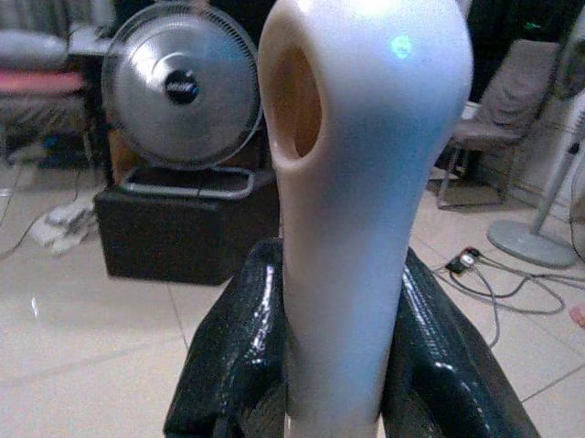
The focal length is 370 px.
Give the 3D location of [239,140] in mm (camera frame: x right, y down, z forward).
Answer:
(-149, -213, 1002)

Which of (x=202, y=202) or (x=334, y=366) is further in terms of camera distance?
(x=202, y=202)

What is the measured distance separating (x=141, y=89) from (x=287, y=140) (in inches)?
39.44

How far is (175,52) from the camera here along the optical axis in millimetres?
928

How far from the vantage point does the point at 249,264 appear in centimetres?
7.4

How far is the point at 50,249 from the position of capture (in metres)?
1.209

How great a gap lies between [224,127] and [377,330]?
38.54 inches

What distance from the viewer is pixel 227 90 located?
958mm

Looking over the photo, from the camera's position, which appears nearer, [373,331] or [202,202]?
[373,331]

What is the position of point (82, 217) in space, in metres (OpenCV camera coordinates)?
(-0.740, -0.005, 1.290)

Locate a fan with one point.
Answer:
(184, 87)

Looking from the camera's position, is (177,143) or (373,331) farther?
(177,143)

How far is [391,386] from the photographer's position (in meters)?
0.066

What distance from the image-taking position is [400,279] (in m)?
0.062

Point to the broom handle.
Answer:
(366,182)

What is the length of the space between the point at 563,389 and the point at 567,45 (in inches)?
40.19

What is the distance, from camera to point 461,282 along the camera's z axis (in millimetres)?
1272

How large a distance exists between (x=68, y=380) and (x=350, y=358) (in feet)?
3.257

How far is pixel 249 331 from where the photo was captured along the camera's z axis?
2.32 inches
